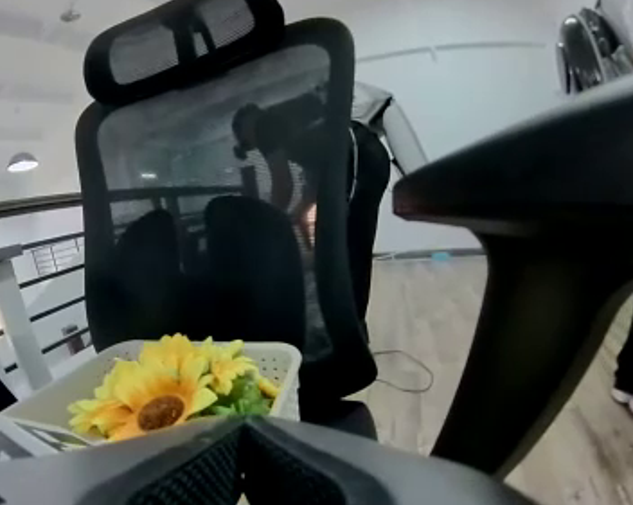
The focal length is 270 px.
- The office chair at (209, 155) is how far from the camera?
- about 36.8 cm
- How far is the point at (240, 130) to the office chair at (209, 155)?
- about 5.7 cm
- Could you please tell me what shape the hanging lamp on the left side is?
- The lamp is dome-shaped.
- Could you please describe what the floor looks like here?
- The floor has a light, wood-look finish.
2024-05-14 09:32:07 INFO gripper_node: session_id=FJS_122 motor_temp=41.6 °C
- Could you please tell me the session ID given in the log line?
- It is FJS_122.
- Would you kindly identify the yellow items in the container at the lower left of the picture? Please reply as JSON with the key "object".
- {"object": "sunflowers"}
